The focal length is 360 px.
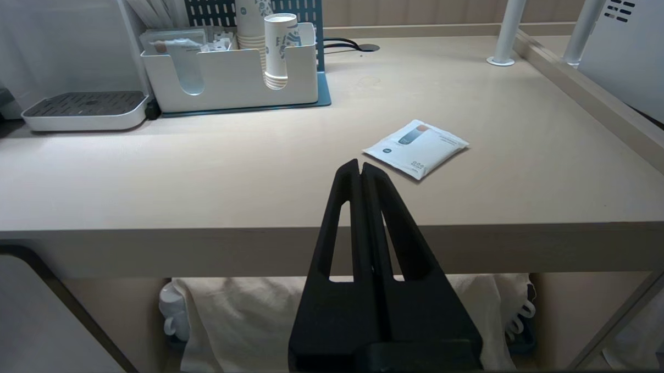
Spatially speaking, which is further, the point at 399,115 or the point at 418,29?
the point at 418,29

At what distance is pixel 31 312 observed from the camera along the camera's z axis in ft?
1.658

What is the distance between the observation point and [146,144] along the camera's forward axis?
54.8 cm

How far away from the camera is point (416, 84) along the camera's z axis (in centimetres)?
69.6

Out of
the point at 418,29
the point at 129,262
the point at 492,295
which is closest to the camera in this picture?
the point at 129,262

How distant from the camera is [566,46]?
827 millimetres

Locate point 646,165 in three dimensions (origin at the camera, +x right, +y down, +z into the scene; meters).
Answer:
(0.417, -0.028, 0.475)

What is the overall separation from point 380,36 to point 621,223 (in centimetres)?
70.3

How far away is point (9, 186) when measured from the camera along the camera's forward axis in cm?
47.2

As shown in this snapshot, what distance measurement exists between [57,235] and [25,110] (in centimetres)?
33.8

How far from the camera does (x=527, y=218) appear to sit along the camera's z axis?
0.402 m

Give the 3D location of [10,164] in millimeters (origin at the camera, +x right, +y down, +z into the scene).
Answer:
(-471, -32, 515)

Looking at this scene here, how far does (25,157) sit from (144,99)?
19.1 cm

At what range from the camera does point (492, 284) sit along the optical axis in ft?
2.213

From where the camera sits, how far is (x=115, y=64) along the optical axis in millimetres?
606

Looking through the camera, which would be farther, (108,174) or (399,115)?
(399,115)

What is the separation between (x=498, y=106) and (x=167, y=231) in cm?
55.2

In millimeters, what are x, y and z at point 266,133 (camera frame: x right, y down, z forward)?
(-103, -84, 562)

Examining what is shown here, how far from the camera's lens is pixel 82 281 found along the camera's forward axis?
20.58 inches

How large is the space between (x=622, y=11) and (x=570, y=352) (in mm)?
588

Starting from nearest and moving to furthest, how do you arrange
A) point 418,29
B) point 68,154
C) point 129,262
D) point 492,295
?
point 129,262
point 68,154
point 492,295
point 418,29

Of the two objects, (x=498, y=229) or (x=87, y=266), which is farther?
(x=87, y=266)

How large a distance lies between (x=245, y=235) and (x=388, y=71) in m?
0.502
